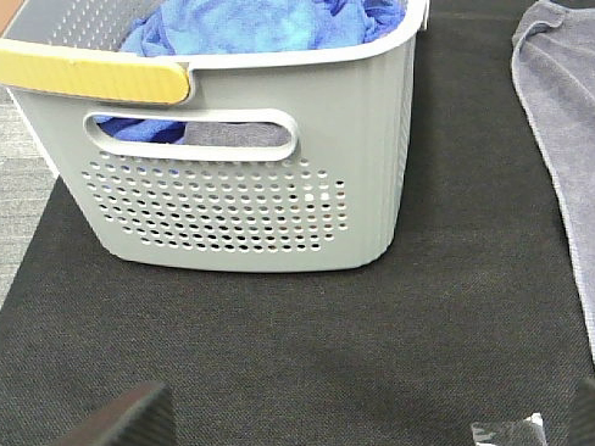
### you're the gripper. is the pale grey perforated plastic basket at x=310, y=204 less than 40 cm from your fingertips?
Yes

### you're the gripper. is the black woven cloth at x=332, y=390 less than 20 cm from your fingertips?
No

